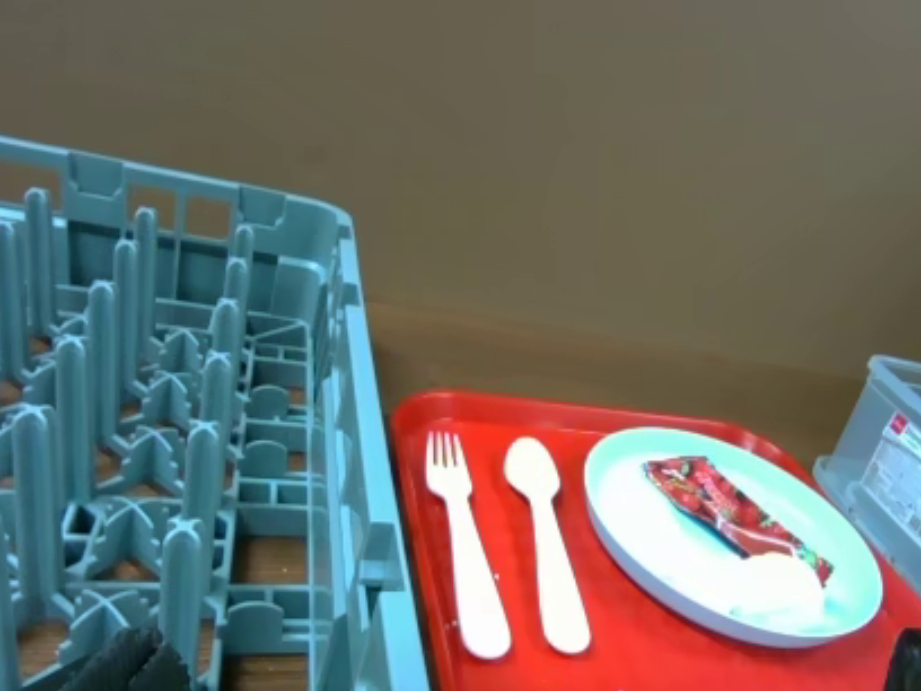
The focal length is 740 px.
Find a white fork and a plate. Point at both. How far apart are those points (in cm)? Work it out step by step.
White fork: at (448, 473), depth: about 41.3 cm
Plate: at (673, 554), depth: about 41.2 cm
Difference across the image: about 13.5 cm
Depth difference = 41.3 - 41.2 = 0.1 cm
Straight-line distance = sqrt(difference across the image^2 + depth difference^2) = sqrt(13.5^2 + 0.1^2) = 13.5 cm
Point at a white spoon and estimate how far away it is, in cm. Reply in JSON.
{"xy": [531, 475], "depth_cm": 43.0}
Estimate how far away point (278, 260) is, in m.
0.473
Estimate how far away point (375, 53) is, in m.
0.514
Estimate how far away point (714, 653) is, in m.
0.357
